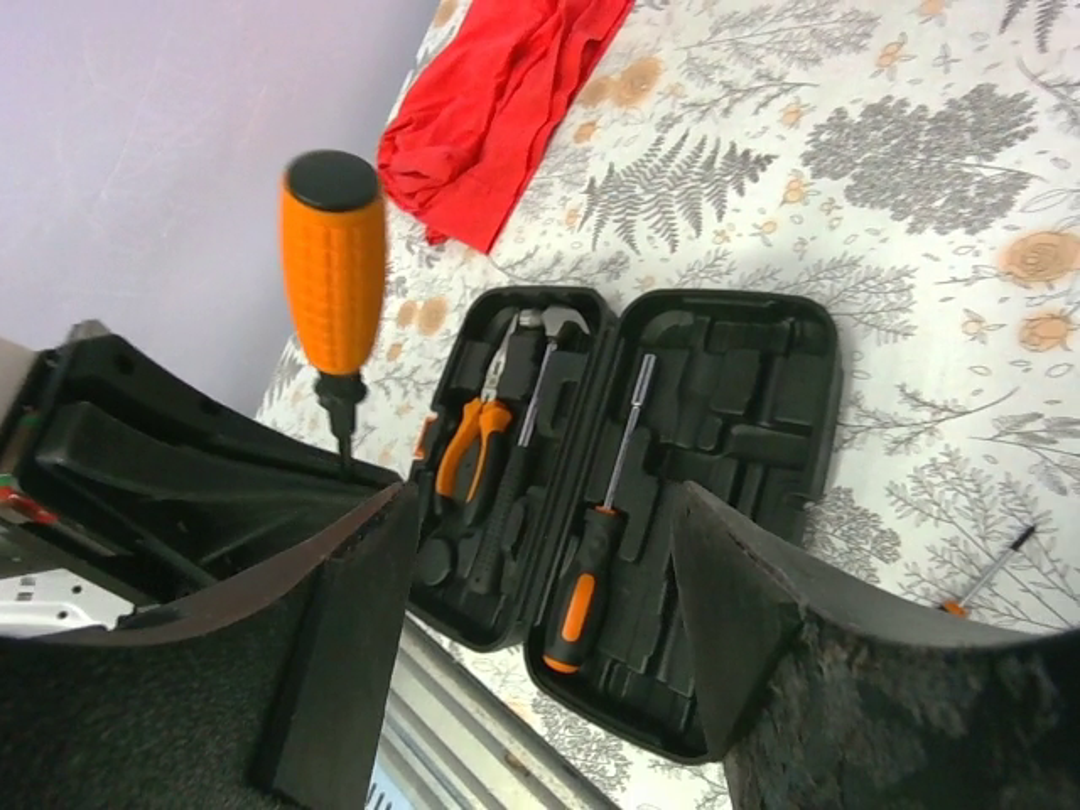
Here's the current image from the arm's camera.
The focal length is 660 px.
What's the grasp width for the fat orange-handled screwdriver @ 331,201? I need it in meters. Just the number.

0.023

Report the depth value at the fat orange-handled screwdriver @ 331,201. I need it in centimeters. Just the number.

14.9

